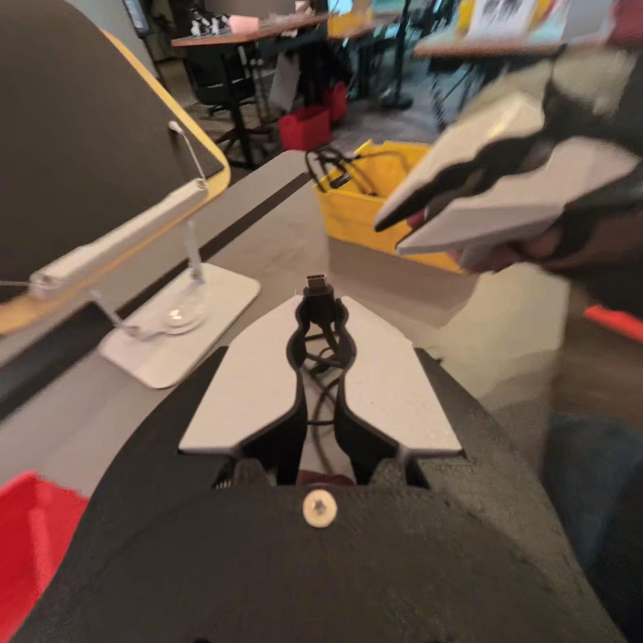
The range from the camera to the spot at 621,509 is 0.26 m.
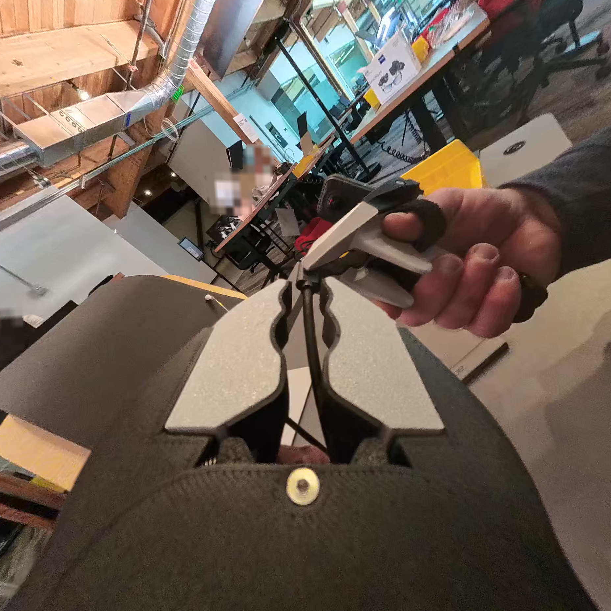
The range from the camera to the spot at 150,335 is 0.44 m.
